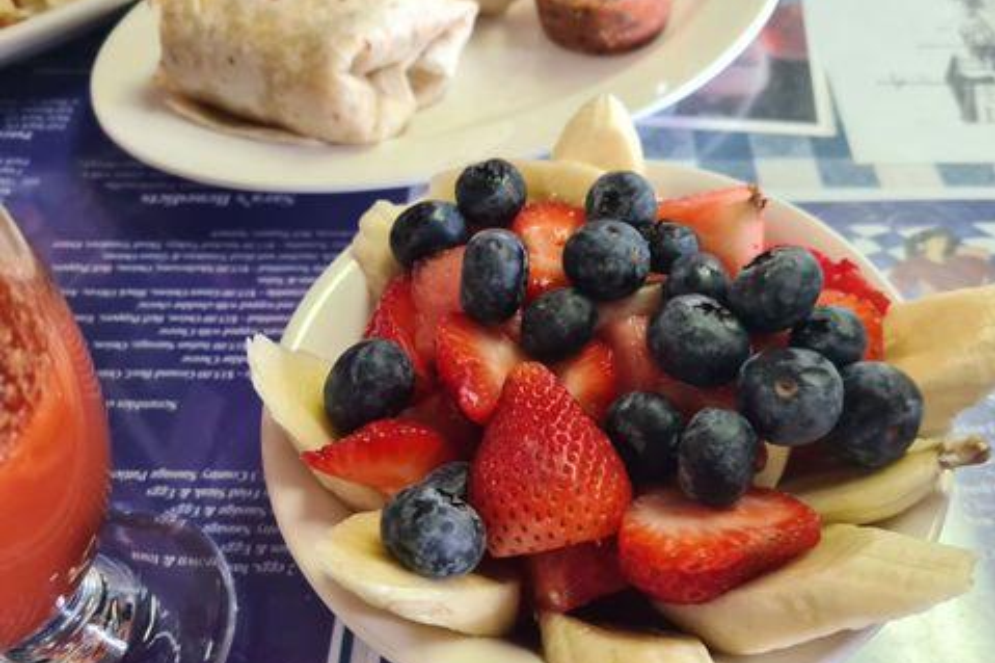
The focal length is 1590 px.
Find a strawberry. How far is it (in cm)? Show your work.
Location: (711, 543)
Edges: (620, 555), (817, 526)
Size in the image = √((817 - 620)² + (555 - 526)²) = 199 px
True size ≈ 3.9 cm
Distance = focal length × true size / size in the image = 1590 × 3.9 / 199 = 31.2 cm
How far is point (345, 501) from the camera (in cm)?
34.4
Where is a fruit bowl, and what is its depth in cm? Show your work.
Location: (505, 655)
Edges: (269, 487), (929, 537)
Size in the image = √((929 - 269)² + (537 - 487)²) = 662 px
True size ≈ 13.1 cm
Distance = focal length × true size / size in the image = 1590 × 13.1 / 662 = 31.5 cm
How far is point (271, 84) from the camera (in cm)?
52.6
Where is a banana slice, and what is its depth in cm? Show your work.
Location: (831, 591)
Edges: (678, 624), (973, 558)
Size in the image = √((973 - 678)² + (624 - 558)²) = 302 px
True size ≈ 5.8 cm
Distance = focal length × true size / size in the image = 1590 × 5.8 / 302 = 30.5 cm
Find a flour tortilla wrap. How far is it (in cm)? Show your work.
Location: (302, 44)
Edges: (160, 28), (455, 57)
Size in the image = √((455 - 160)² + (57 - 28)²) = 296 px
True size ≈ 10.0 cm
Distance = focal length × true size / size in the image = 1590 × 10.0 / 296 = 53.7 cm
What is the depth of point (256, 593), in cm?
37.6
